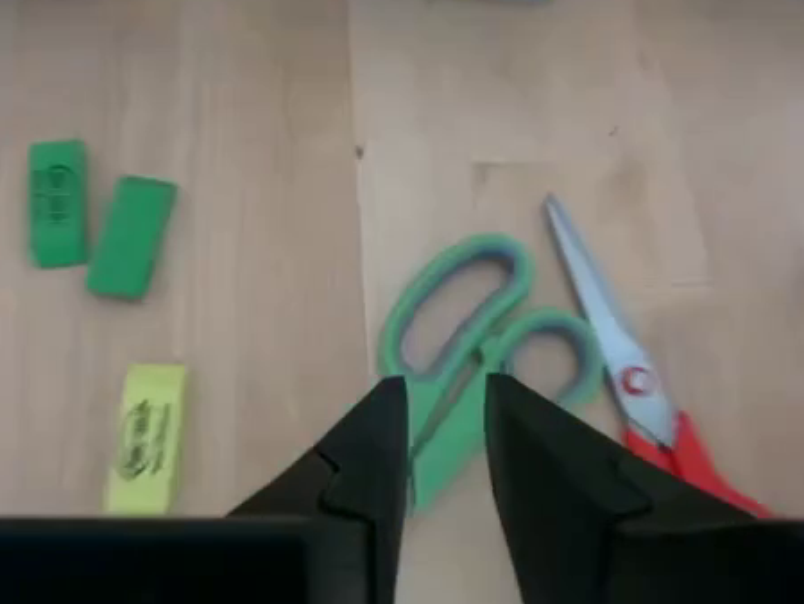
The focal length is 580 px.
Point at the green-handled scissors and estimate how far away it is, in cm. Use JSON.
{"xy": [486, 341], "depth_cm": 20.9}
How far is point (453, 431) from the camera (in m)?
0.199
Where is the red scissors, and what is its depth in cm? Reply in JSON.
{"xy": [661, 438], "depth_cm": 20.8}
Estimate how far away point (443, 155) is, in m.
0.238
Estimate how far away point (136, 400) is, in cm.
19.7
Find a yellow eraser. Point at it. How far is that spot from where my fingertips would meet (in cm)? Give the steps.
Where the fingertips would meet: pixel (443, 398), depth ≈ 10.9 cm
Yellow eraser: pixel (144, 474), depth ≈ 19.0 cm
Forward = object depth − fingertip depth = 19.0 − 10.9 = 8.1 cm
Right of the fingertips ≈ -9.1 cm
Down from the fingertips ≈ 3.9 cm
Total distance = √(forward² + right² + down²) = √(8.1² + (-9.1)² + 3.9²) = 12.8 cm
